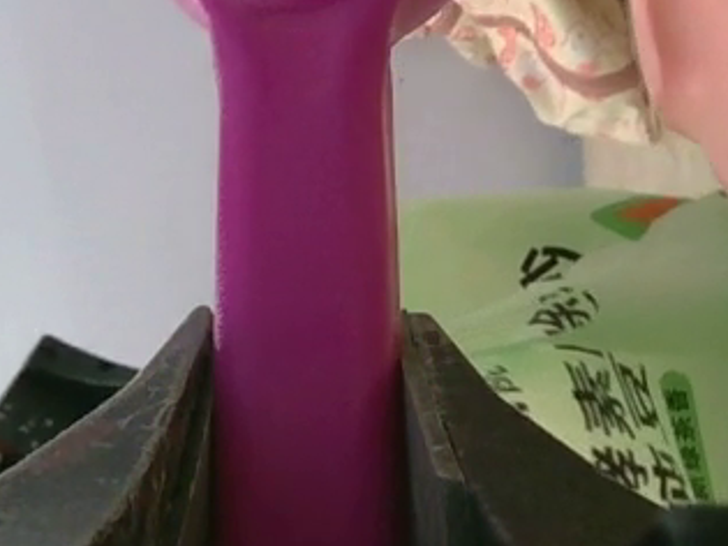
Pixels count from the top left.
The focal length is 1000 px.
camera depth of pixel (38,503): 79 millimetres
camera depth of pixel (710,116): 273 millimetres
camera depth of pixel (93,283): 898 millimetres
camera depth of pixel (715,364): 330 millimetres
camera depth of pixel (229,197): 126 millimetres
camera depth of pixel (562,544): 65 millimetres
